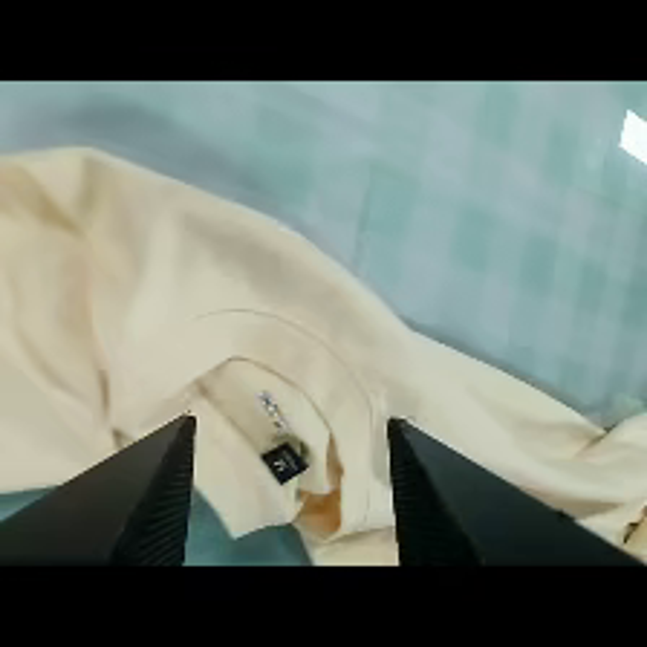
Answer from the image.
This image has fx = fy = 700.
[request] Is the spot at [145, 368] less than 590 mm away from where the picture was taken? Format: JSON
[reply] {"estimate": true}
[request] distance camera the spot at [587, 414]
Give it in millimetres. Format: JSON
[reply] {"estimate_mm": 562}
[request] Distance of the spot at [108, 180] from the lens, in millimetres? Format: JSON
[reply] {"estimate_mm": 278}
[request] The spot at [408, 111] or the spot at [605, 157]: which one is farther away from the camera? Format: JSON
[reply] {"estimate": "spot at [605, 157]"}
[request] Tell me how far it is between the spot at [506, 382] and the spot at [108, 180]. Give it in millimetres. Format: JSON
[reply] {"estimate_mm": 316}
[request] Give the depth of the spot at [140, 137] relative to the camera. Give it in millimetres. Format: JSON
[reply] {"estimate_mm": 292}
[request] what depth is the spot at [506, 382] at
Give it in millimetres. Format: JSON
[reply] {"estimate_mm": 484}
